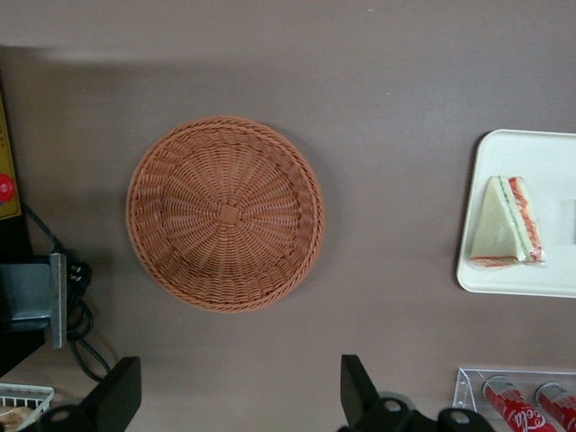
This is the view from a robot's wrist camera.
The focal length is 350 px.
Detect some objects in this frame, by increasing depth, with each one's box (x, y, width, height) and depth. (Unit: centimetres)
wrapped sandwich: [471, 176, 73, 90], 50.0 cm
white rectangular tray: [457, 130, 119, 168], 54.6 cm
round wicker basket: [127, 117, 197, 195], 54.9 cm
red soda can: [482, 376, 73, 56], 55.4 cm
clear plastic bin: [453, 368, 123, 64], 62.3 cm
white plastic basket: [0, 383, 54, 48], 62.5 cm

